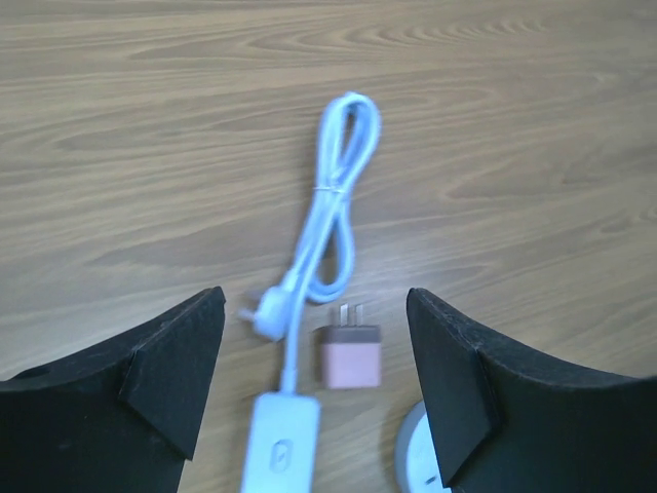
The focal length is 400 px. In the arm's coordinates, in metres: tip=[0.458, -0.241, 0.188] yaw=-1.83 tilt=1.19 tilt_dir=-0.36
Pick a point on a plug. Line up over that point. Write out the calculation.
Plug: at (349, 354)
Spot straight below the gripper: (274, 331)
Offset right in the picture: about 0.055 m
Offset up in the picture: about -0.015 m
Picture right, in the arm's axes = (cos(yaw), sin(yaw)) = (cos(-1.83), sin(-1.83)) = (-0.256, -0.967)
Picture up, in the arm's axes = (-sin(yaw), cos(yaw)) = (0.967, -0.256)
Move = offset right * picture right + offset up * picture up = 0.055 * (-0.256, -0.967) + (-0.015) * (0.967, -0.256) = (-0.029, -0.049) m
New position = tip + move = (0.458, -0.241) + (-0.029, -0.049) = (0.429, -0.290) m
Length of the move = sqrt((-0.029)^2 + (-0.049)^2) = 0.057 m
Already lined up (within 0.02 m)? 0.057 >= 0.02, so no
